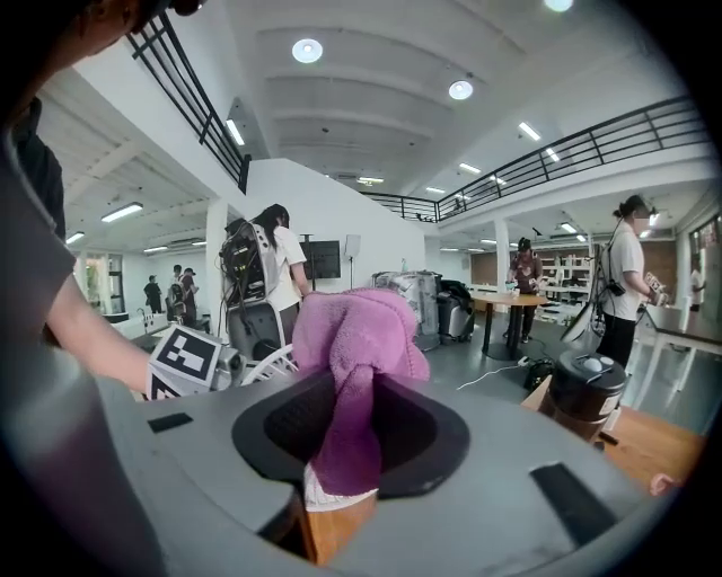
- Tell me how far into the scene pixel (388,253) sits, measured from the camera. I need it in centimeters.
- Around 359.1 centimeters
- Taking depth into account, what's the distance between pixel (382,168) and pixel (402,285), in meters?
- Around 6.848 meters
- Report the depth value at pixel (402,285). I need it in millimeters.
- Around 2043 millimeters
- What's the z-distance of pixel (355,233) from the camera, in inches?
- Around 132.6 inches
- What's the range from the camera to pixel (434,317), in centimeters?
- Around 217.3 centimeters
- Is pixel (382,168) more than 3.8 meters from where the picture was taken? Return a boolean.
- True
